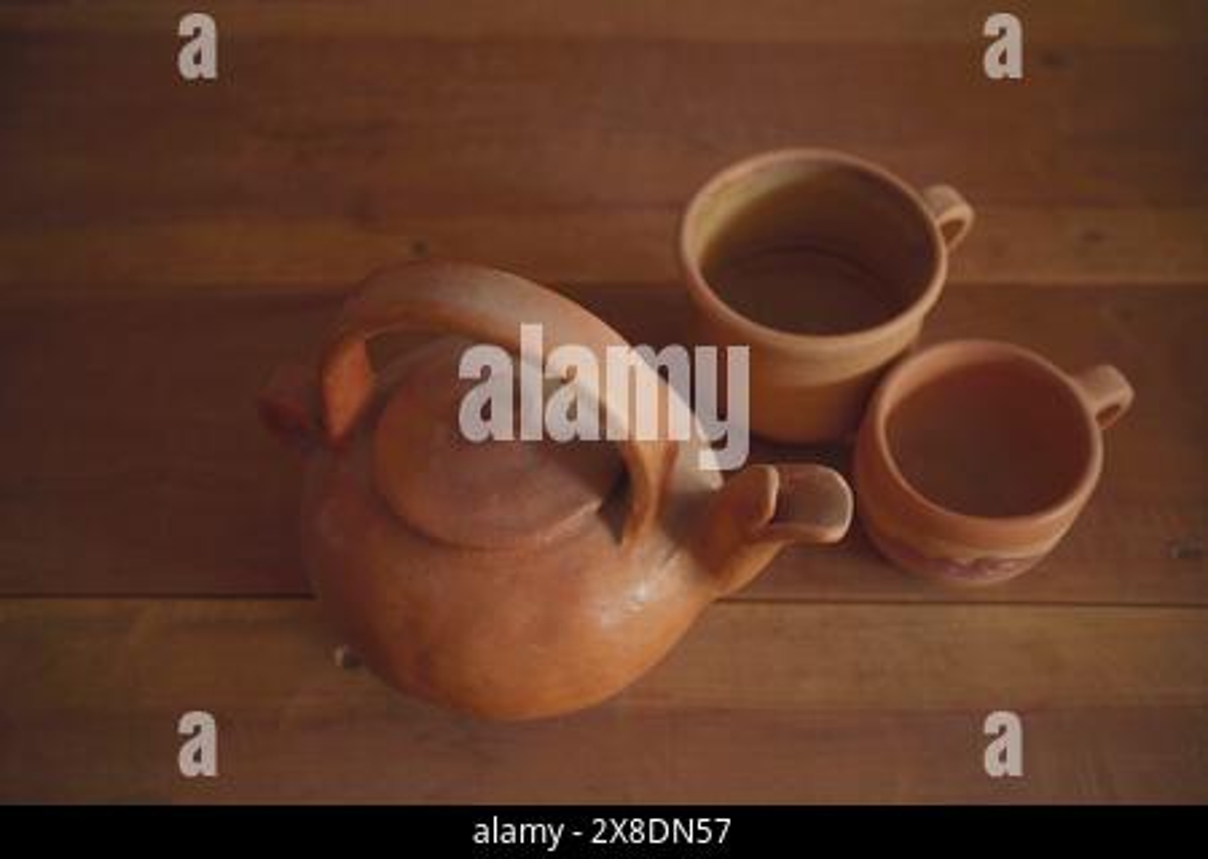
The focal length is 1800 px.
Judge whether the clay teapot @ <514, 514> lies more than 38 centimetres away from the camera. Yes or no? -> yes
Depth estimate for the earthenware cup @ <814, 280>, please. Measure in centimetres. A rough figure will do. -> The earthenware cup @ <814, 280> sits about 75 centimetres away.
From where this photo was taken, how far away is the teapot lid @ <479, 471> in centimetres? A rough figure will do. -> About 59 centimetres from the camera.
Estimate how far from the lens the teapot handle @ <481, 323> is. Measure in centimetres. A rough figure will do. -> The camera is 53 centimetres from the teapot handle @ <481, 323>.
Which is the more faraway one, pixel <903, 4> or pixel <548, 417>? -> Pixel <903, 4> is the more distant one.
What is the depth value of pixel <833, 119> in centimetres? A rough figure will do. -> That's 85 centimetres.
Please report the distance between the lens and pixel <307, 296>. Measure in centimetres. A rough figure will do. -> I'd estimate 79 centimetres.
